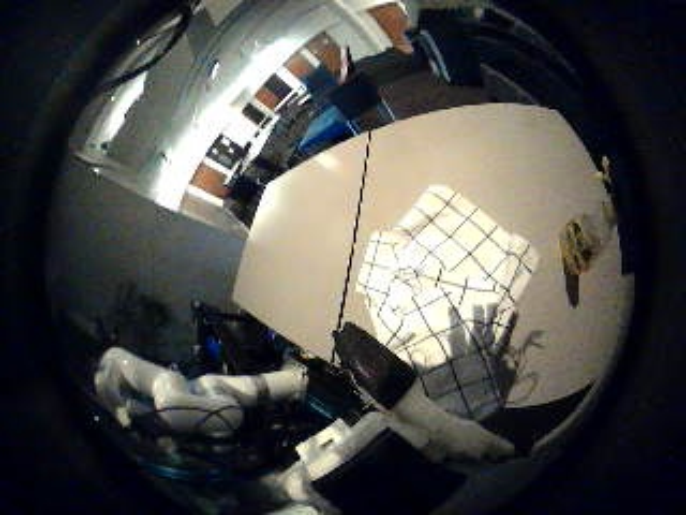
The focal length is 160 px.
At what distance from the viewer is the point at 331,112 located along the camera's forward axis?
1.583 metres

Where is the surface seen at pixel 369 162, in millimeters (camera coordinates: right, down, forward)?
(103, -322, 522)

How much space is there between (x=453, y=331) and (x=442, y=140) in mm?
505

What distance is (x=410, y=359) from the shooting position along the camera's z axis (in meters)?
0.240

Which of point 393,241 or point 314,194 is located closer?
point 393,241

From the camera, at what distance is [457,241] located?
0.285 metres

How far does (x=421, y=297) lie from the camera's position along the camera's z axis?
280mm

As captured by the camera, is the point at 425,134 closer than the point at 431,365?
No

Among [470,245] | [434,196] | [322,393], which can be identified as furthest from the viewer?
[322,393]

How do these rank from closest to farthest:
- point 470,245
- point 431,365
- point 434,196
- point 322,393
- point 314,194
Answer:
point 431,365
point 470,245
point 434,196
point 322,393
point 314,194

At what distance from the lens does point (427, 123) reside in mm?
419

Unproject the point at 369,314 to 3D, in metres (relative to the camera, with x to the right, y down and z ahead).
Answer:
(0.067, 0.139, 0.355)

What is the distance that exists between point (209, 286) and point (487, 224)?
7.963 feet

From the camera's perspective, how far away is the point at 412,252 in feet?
1.103

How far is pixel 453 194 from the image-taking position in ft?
0.997

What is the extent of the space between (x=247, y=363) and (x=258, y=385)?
0.225 meters

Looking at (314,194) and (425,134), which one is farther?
(314,194)

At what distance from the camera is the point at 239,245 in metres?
1.840

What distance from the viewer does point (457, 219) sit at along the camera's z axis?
29.6 centimetres

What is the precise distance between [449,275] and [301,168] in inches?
34.66

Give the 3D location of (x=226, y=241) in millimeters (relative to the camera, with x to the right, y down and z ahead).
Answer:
(-1376, -146, 1712)

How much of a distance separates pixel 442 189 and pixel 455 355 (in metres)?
0.338

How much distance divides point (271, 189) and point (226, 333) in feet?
3.055
